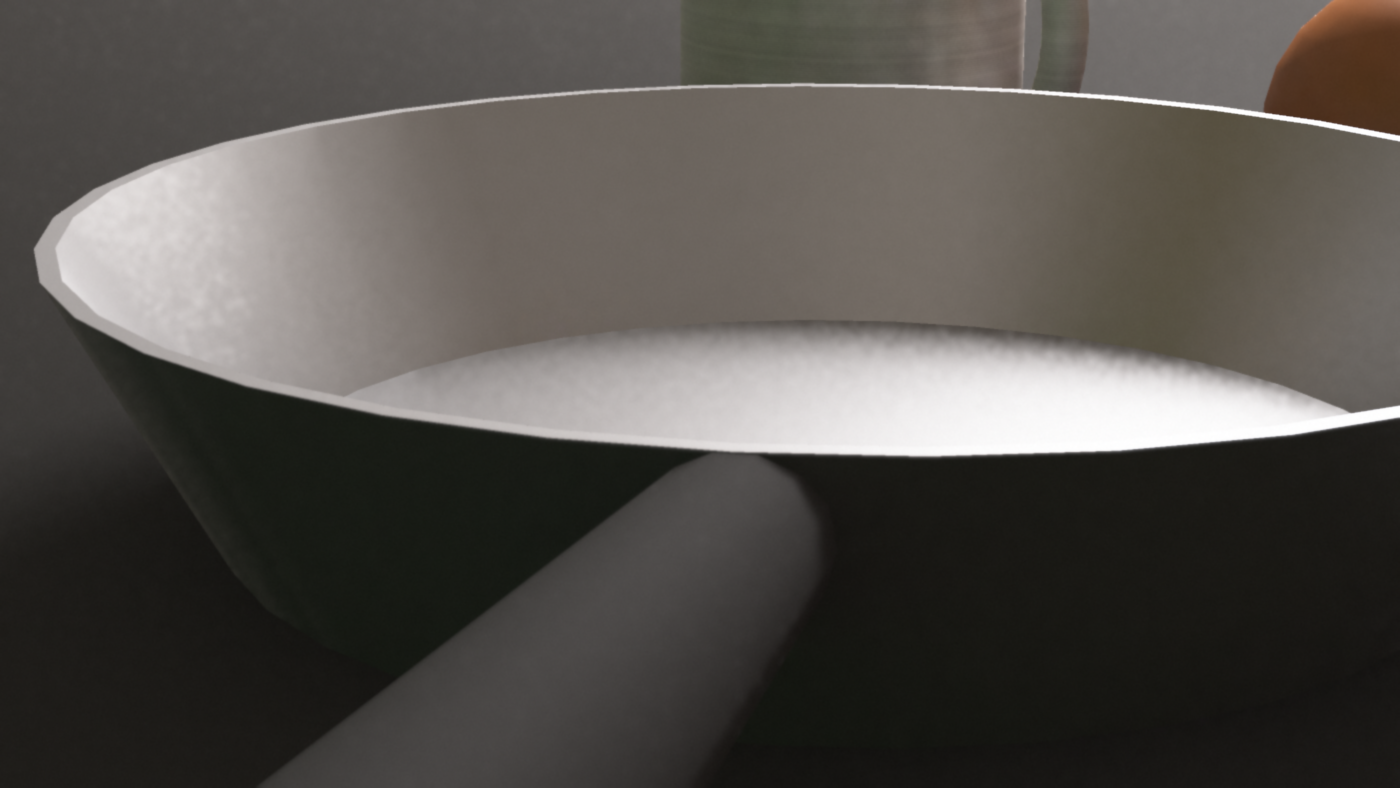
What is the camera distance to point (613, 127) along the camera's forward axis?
0.49 metres

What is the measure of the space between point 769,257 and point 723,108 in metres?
0.03

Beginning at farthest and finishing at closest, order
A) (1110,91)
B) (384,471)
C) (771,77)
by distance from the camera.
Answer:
(1110,91), (771,77), (384,471)

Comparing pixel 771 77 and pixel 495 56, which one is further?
pixel 495 56

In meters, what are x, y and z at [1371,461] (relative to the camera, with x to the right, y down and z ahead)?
(0.077, 0.008, 0.294)

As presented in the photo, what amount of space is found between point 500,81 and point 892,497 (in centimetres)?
51.7

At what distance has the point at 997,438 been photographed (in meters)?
0.42

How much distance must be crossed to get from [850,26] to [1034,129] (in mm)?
78

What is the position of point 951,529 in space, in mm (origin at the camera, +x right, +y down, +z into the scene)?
(28, 15, 284)

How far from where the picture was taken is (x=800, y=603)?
9.77 inches

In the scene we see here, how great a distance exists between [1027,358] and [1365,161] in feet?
0.23

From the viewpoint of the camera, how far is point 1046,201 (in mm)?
488

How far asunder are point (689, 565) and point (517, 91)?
0.56 meters

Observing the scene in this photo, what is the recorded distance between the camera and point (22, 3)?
3.102ft

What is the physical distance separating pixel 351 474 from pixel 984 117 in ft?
0.74

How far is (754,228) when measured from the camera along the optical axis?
49.5cm

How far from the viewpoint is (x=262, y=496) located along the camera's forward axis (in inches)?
12.65

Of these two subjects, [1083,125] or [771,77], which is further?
[771,77]

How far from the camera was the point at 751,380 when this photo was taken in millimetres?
451

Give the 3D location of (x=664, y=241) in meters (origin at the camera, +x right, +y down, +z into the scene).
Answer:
(-0.007, -0.029, 0.491)

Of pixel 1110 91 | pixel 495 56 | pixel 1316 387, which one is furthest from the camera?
pixel 495 56

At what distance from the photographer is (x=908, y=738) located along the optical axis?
31.0 centimetres

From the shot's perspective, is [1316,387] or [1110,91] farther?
[1110,91]
